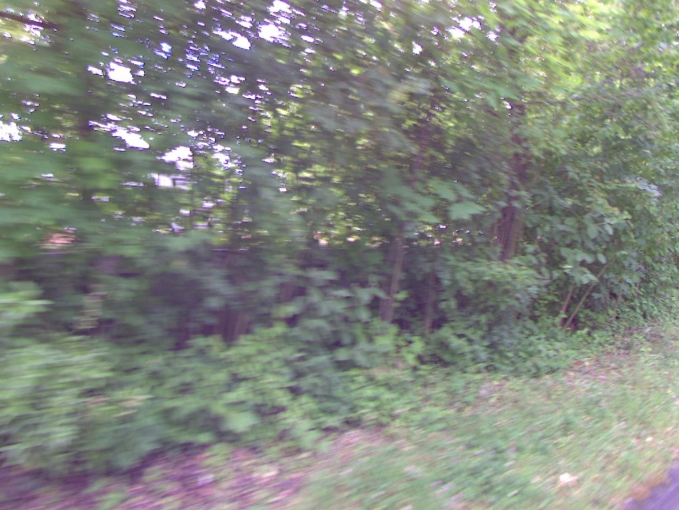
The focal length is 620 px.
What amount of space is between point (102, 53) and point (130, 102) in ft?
0.97

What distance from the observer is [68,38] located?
2.58 m

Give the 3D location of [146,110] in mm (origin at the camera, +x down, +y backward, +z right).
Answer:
(-677, -2886, -942)

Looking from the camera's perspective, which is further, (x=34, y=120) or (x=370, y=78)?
(x=370, y=78)

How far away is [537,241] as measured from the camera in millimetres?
6043

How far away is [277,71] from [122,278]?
1.36m

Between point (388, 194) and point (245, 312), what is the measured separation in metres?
2.01

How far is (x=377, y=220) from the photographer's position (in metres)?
4.96

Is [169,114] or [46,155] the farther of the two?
[169,114]

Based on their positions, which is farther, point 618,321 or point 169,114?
point 618,321

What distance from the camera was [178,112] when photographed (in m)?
3.00

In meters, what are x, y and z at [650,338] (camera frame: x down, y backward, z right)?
(0.93, -7.89, 3.58)

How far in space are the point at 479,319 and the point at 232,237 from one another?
3.01 metres

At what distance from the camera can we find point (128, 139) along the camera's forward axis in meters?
2.89

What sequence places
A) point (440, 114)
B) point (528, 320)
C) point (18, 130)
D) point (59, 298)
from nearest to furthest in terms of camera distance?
point (18, 130), point (59, 298), point (440, 114), point (528, 320)

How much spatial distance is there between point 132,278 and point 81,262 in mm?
598

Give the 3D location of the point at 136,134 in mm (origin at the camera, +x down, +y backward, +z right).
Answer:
(-551, -2814, -965)

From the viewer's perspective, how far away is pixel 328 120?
3.43 metres

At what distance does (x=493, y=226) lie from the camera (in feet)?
20.2

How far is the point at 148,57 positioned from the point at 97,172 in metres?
0.65

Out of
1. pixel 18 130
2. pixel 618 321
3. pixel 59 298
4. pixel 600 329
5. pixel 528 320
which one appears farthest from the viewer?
pixel 618 321

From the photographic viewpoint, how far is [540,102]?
21.7 ft

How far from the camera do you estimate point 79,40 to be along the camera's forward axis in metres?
2.61
